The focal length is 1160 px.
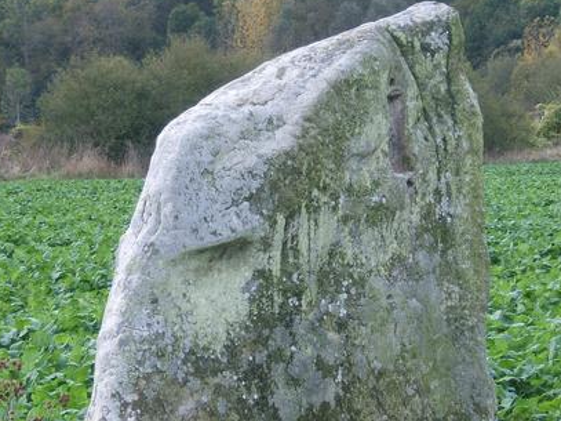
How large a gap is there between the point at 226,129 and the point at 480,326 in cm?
185

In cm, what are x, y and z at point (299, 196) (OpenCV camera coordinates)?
(10, -7, 586)

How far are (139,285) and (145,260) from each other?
0.13 metres

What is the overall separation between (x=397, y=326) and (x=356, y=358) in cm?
33

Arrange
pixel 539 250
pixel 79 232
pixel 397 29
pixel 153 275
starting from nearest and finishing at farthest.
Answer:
1. pixel 153 275
2. pixel 397 29
3. pixel 539 250
4. pixel 79 232

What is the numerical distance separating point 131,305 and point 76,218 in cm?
2022

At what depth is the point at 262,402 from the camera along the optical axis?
18.4 ft

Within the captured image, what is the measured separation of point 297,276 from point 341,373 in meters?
0.54

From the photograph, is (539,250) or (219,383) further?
(539,250)

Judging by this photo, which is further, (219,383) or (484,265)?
(484,265)

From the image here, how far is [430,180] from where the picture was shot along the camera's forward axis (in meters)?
6.42

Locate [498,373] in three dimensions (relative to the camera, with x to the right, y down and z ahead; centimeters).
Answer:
(175, 130, 921)

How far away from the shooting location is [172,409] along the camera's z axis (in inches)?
212

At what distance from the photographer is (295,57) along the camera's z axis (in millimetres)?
6291

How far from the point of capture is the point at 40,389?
8.61m

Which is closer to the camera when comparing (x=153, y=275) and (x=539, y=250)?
(x=153, y=275)

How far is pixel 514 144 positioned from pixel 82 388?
1983 inches

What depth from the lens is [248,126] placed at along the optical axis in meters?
5.83

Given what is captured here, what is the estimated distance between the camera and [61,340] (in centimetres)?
1097

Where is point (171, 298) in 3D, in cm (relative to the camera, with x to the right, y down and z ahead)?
(-52, 42, 549)

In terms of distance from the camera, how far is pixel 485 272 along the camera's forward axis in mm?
6585

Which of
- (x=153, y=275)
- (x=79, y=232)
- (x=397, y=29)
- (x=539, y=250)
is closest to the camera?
(x=153, y=275)

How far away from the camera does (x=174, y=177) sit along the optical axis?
562cm
